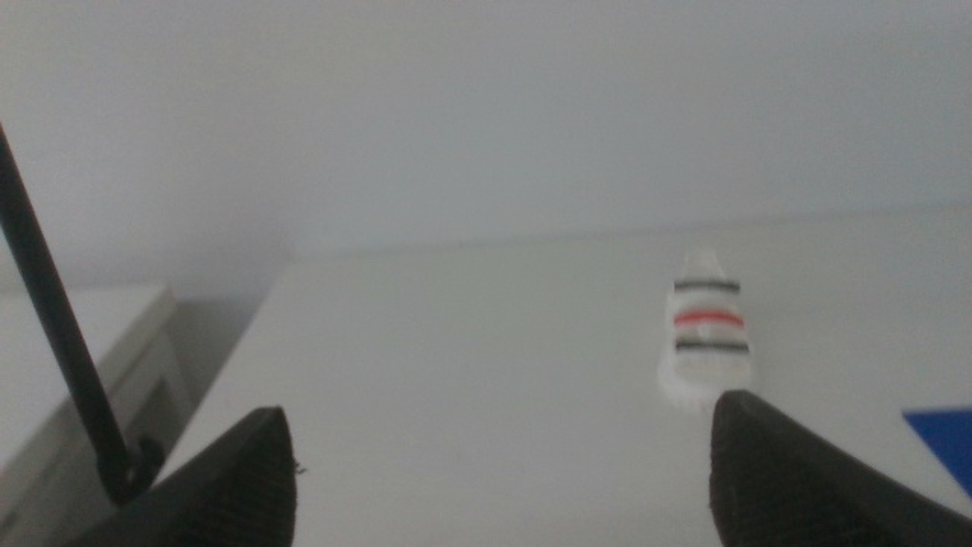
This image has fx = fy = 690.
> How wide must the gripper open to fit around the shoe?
Around 4.7 cm across.
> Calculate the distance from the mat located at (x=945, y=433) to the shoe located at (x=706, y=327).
Just about 12.9 cm.
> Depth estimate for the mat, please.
Close to 35.5 cm.
